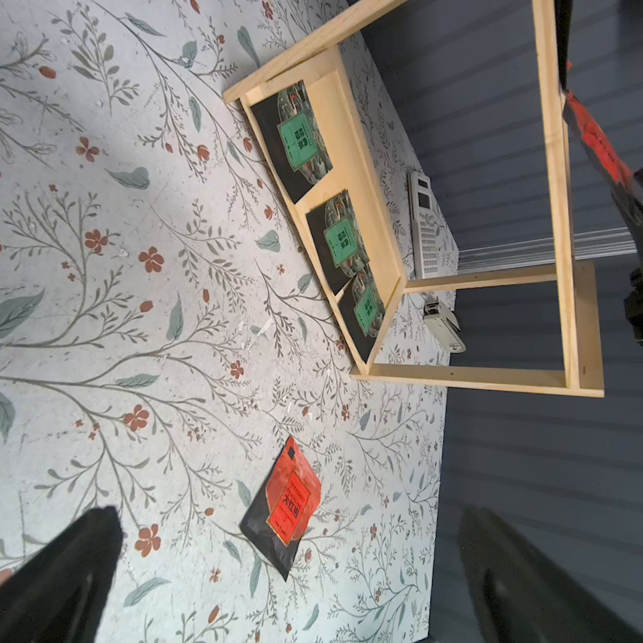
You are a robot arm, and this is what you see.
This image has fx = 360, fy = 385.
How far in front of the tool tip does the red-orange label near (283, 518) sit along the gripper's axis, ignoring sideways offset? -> 6.0 in
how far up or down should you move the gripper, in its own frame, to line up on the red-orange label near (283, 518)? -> down by 8.2 in
